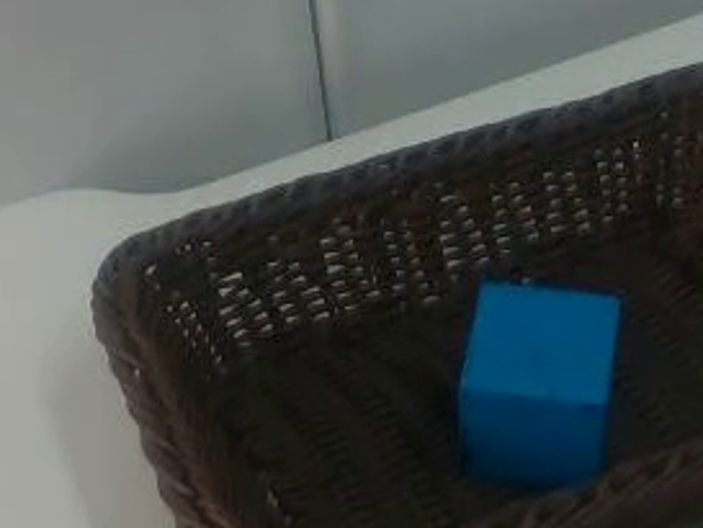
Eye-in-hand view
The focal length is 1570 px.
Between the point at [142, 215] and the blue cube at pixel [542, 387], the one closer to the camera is the blue cube at pixel [542, 387].
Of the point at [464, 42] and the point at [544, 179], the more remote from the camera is the point at [464, 42].
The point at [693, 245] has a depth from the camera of sixty-four centimetres.
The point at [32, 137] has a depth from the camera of seventy centimetres.
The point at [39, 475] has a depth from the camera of sixty centimetres.
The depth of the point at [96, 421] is sixty-one centimetres.
